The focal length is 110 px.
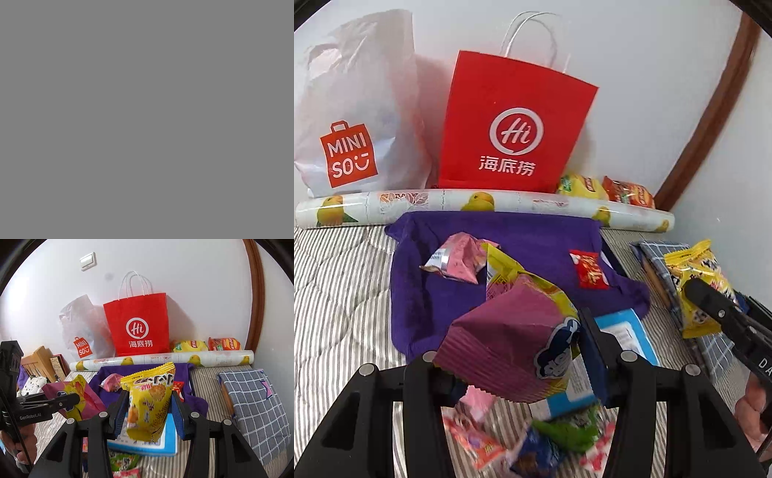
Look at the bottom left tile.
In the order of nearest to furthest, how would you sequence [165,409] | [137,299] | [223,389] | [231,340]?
1. [165,409]
2. [223,389]
3. [137,299]
4. [231,340]

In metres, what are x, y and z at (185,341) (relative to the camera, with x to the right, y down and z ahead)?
(0.160, -0.100, 0.476)

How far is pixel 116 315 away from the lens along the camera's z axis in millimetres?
374

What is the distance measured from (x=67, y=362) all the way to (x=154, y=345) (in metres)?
0.721

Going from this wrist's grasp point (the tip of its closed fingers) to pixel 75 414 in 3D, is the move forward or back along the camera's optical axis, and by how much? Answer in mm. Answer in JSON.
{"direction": "forward", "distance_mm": 19}

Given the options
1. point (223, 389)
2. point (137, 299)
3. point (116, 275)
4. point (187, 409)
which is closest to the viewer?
point (187, 409)

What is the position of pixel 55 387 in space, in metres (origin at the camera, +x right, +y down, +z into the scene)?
(-0.162, 0.041, 0.144)

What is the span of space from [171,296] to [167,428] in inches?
18.38

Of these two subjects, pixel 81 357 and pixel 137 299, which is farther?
pixel 81 357

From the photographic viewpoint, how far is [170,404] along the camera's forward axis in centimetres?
11.3

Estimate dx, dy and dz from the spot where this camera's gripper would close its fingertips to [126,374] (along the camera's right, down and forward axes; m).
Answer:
(-0.089, 0.004, 0.292)

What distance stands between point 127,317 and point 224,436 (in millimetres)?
408

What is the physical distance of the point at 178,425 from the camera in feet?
0.253

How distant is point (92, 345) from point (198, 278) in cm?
53.4

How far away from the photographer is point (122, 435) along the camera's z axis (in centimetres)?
18.6

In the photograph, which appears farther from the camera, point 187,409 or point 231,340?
point 231,340

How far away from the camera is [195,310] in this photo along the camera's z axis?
1.416 ft

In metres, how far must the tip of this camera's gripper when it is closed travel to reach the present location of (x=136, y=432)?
0.048

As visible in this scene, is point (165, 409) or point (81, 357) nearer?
point (165, 409)

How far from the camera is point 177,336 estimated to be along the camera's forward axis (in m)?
0.517

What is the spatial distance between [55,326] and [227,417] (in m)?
0.987

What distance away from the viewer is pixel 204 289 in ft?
1.187

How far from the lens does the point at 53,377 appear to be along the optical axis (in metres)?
0.707

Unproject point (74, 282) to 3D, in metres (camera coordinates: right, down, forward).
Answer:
(-0.386, -0.421, 0.370)

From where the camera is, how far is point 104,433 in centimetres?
6.1

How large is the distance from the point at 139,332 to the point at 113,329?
105mm

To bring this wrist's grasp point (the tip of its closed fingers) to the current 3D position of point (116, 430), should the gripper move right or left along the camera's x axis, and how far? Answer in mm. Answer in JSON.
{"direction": "left", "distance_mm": 25}
